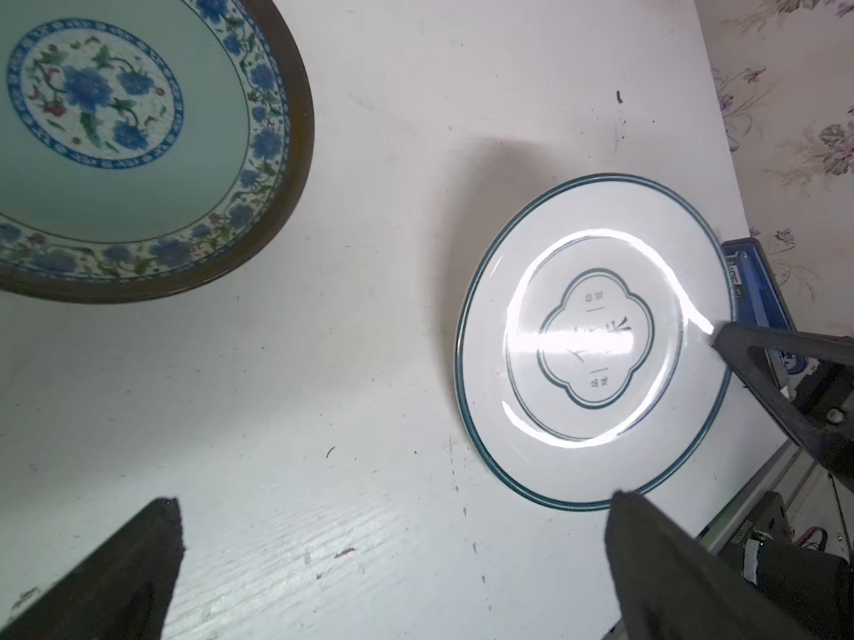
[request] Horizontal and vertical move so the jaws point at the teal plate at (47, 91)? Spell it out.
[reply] twelve centimetres to the left / seven centimetres up
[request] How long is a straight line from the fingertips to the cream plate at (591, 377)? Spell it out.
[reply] twenty centimetres
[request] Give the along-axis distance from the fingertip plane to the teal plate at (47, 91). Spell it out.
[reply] ten centimetres
